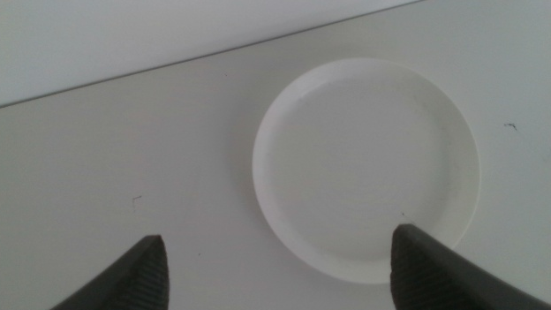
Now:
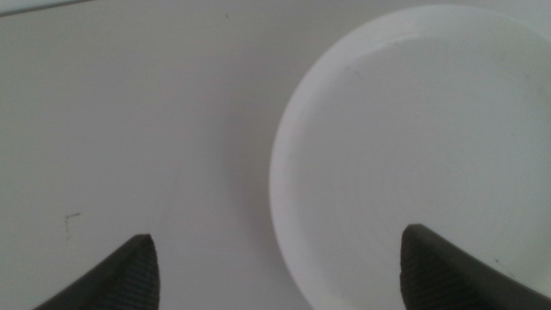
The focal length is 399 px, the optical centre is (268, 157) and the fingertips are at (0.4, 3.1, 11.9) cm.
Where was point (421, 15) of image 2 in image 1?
[342, 65]
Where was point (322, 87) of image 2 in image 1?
[284, 112]
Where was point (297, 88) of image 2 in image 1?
[267, 113]
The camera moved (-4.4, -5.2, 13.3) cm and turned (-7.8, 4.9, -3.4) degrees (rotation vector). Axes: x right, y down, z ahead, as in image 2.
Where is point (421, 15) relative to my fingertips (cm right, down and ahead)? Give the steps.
In image 1: (342, 65)
Lens distortion: small
Without the rotation = (342, 65) rotated by (7.8, -4.9, 3.4) degrees = (317, 11)
Disparity in x = 317 - 421 = -104 px
Pixels from centre = 317 - 268 = 49 px
Depth = (focal length * move right - pixels from centre * move ahead) / disparity = (399 * (-4.4) - 49 * 13.3) / (-104) = (-1755.6 - 651.7) / (-104) = -2407.3 / (-104) = 23.1 cm
Right of the camera = (x - centre x) * depth / focal length = (421 - 268) * 23.1 / 399 = 8.9 cm
Down from the camera = (y - centre y) * depth / focal length = (15 - 157) * 23.1 / 399 = -8.2 cm
From the fingertips = (right, down, depth) - fingertips = (8.9, -8.2, 23.1) - (0.4, 3.1, 11.9) = (8.5, -11.3, 11.2) cm
Between the fingers? no
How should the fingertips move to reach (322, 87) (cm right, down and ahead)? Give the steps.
In image 1: (284, 112)
Lens distortion: small
Without the rotation = (284, 112) rotated by (7.8, -4.9, 3.4) degrees = (254, 56)
Disparity in x = 254 - 322 = -68 px
Pixels from centre = 254 - 268 = -14 px
Depth = (focal length * move right - pixels from centre * move ahead) / disparity = (399 * (-4.4) - (-14) * 13.3) / (-68) = (-1755.6 - (-186.2)) / (-68) = -1569.4 / (-68) = 23.1 cm
Right of the camera = (x - centre x) * depth / focal length = (322 - 268) * 23.1 / 399 = 3.1 cm
Down from the camera = (y - centre y) * depth / focal length = (87 - 157) * 23.1 / 399 = -4.1 cm
From the fingertips = (right, down, depth) - fingertips = (3.1, -4.1, 23.1) - (0.4, 3.1, 11.9) = (2.7, -7.2, 11.2) cm
Between the fingers? no
